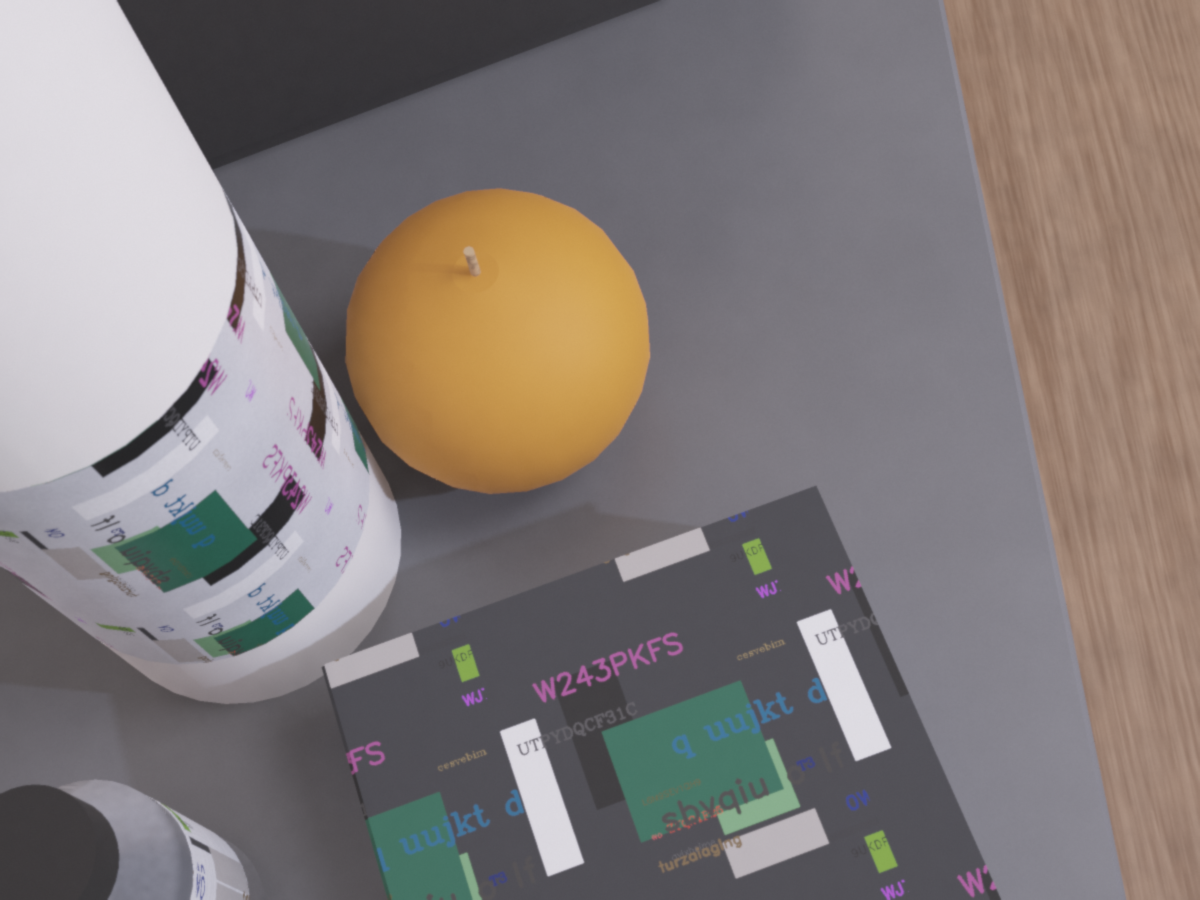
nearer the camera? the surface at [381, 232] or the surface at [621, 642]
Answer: The surface at [621, 642].
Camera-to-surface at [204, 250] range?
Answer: 28.8 cm.
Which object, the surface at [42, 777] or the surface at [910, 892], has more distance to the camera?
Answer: The surface at [42, 777].
